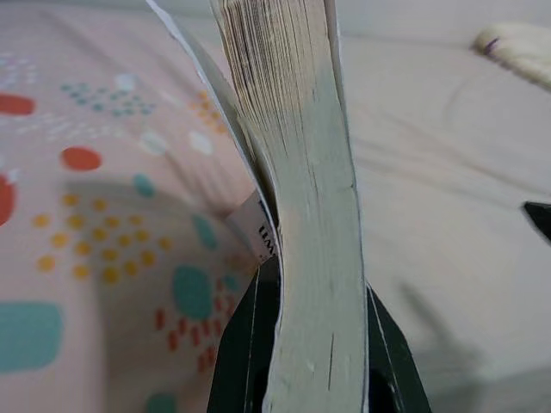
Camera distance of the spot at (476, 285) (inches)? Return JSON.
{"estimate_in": 13.7}
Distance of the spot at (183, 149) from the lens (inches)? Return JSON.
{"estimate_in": 9.8}
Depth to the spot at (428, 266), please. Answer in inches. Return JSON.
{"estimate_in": 13.9}
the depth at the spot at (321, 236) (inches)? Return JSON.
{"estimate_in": 3.0}
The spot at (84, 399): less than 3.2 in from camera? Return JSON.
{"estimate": false}
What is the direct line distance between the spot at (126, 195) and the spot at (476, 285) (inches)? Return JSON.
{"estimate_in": 13.0}
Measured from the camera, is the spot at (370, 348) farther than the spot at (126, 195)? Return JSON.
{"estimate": false}
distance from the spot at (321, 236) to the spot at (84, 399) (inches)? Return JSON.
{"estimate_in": 4.7}
